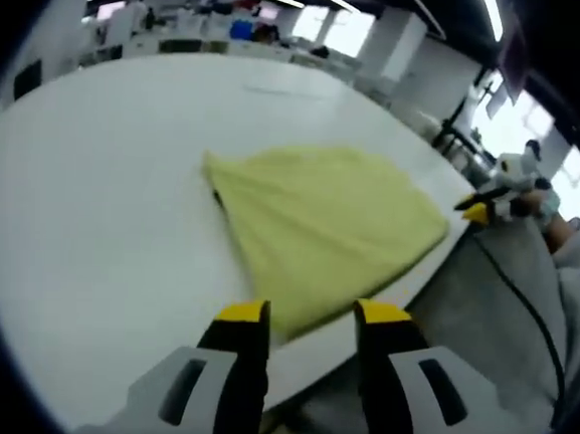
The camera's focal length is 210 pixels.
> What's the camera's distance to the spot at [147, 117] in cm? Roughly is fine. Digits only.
28
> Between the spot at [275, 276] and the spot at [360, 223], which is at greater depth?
spot at [360, 223]
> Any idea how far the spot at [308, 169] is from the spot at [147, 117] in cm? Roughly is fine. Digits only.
30
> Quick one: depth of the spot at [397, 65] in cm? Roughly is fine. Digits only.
309
